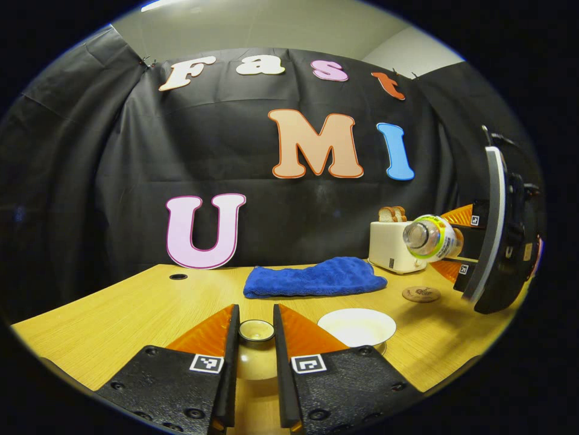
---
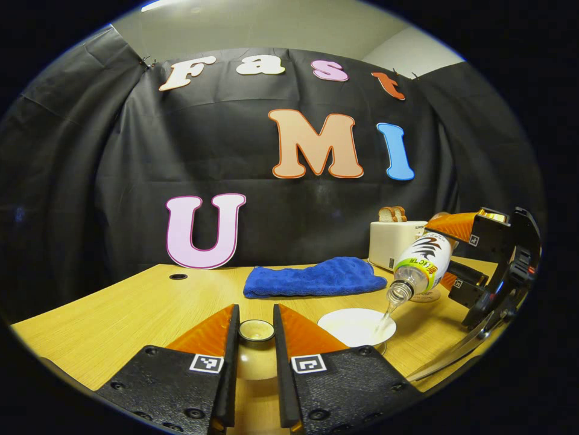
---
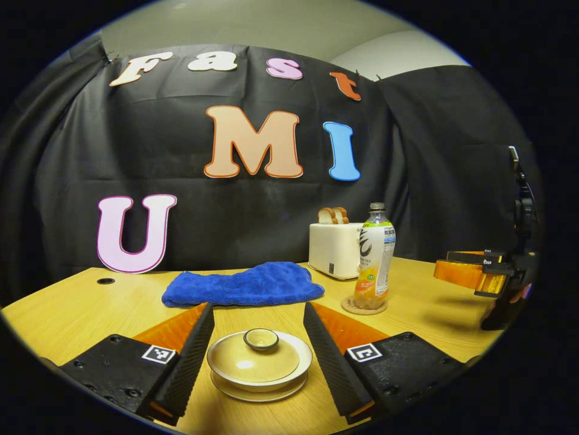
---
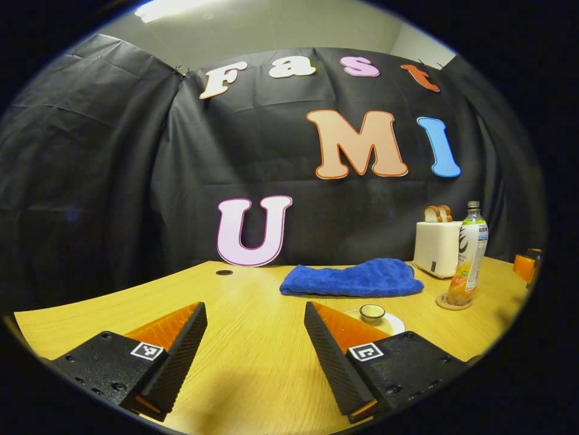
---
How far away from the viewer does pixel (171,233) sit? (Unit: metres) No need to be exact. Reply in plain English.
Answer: The distance between the lens and pixel (171,233) is 0.91 metres.
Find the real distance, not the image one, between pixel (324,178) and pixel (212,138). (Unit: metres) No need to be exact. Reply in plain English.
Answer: Straight-line distance, pixel (324,178) to pixel (212,138): 0.69 metres.
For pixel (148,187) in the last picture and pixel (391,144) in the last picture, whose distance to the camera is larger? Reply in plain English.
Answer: Comparing pixel (391,144) in the last picture and pixel (148,187) in the last picture, the more distant object is pixel (148,187) in the last picture.
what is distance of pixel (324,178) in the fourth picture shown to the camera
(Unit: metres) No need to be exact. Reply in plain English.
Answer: The distance from the camera to pixel (324,178) in the fourth picture shown is 0.80 metres.
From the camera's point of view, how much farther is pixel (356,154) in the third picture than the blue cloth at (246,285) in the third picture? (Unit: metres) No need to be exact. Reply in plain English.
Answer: Seen from the camera, pixel (356,154) in the third picture lies further off than the blue cloth at (246,285) in the third picture by about 0.54 metres.
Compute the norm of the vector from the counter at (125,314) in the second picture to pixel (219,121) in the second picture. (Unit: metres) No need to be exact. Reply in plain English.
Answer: The counter at (125,314) in the second picture and pixel (219,121) in the second picture sit about 0.94 metres from each other.
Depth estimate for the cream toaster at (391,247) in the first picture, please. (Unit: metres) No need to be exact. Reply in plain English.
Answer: The distance from the camera to the cream toaster at (391,247) in the first picture is 0.63 metres.
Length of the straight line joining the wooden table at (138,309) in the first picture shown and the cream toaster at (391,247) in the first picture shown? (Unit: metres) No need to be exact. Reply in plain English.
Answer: The segment joining the wooden table at (138,309) in the first picture shown and the cream toaster at (391,247) in the first picture shown has a length of 0.77 metres.
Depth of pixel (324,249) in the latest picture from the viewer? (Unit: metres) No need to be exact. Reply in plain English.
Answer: As far as I can tell, pixel (324,249) in the latest picture is 0.83 metres from the camera.
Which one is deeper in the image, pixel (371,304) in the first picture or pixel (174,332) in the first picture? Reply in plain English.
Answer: Comparing pixel (371,304) in the first picture and pixel (174,332) in the first picture, the more distant object is pixel (371,304) in the first picture.
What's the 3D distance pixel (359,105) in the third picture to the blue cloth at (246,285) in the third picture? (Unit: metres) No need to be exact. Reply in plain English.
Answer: Measured in 3D, the distance from pixel (359,105) in the third picture to the blue cloth at (246,285) in the third picture is 1.33 metres.
